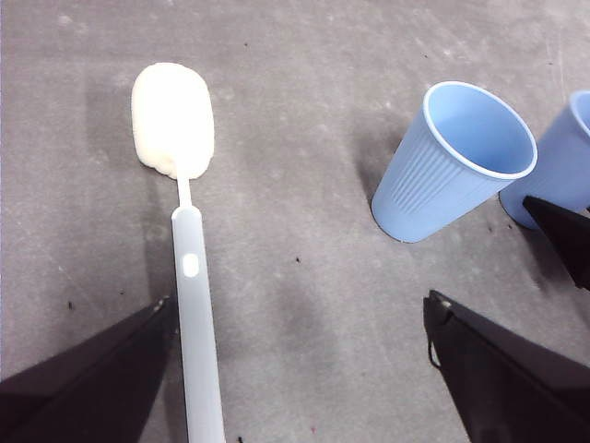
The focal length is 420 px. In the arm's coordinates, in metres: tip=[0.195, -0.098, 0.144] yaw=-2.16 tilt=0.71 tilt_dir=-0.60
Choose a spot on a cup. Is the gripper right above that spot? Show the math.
Cup: at (466, 147)
Where the gripper would land: (301, 340)
Offset right in the image ≈ 0.113 m
Offset up in the image ≈ 0.126 m
Image right, in the arm's axes = (cos(yaw), sin(yaw)) = (cos(-2.16), sin(-2.16)) = (-0.556, -0.831)
Image up, in the arm's axes = (-sin(yaw), cos(yaw)) = (0.831, -0.556)
Move = offset right · image right + offset up · image up = 0.113 · (-0.556, -0.831) + 0.126 · (0.831, -0.556) = (0.042, -0.164) m
Goal = tip + move = (0.195, -0.098) + (0.042, -0.164) = (0.237, -0.262) m
Length of the move = √(0.042² + (-0.164)²) = 0.169 m
Lined up (within 0.02 m)? 0.169 ≥ 0.02, so no
